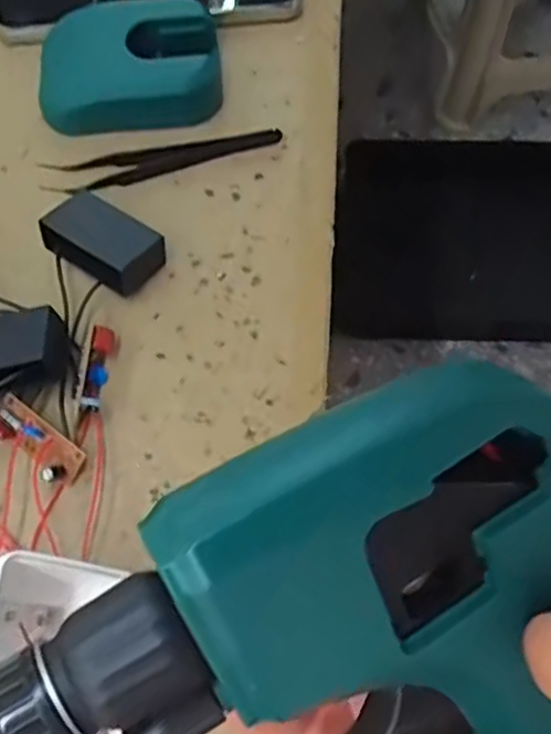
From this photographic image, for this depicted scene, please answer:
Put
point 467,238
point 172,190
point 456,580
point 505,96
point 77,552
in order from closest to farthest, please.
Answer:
1. point 456,580
2. point 77,552
3. point 172,190
4. point 467,238
5. point 505,96

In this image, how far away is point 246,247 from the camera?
1.098ft

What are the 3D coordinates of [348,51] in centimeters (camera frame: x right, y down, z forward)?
(15.4, -66.3, 151.9)

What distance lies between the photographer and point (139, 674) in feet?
0.380

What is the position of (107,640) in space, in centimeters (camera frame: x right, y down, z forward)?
(-2.8, 4.5, 11.6)

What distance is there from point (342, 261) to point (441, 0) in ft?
2.239

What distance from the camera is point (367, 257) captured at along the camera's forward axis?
4.099 feet

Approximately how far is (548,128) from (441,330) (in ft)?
1.555

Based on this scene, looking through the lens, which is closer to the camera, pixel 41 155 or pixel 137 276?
pixel 137 276

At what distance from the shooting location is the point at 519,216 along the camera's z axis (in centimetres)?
115.1

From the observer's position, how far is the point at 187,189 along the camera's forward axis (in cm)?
35.0

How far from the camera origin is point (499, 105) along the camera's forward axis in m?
1.338

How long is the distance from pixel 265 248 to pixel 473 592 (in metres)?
0.223

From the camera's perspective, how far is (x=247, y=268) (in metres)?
0.330

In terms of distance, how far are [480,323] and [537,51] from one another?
2.160 ft

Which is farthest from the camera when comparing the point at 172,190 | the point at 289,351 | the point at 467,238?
the point at 467,238

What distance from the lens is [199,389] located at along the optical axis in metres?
0.304

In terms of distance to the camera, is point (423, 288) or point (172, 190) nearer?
point (172, 190)

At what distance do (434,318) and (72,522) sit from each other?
1.052 metres

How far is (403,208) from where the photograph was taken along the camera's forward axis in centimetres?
121.2

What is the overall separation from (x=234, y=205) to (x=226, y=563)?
10.04 inches

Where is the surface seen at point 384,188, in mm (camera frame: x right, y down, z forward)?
(185, -302, 1207)

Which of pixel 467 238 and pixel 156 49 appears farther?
pixel 467 238
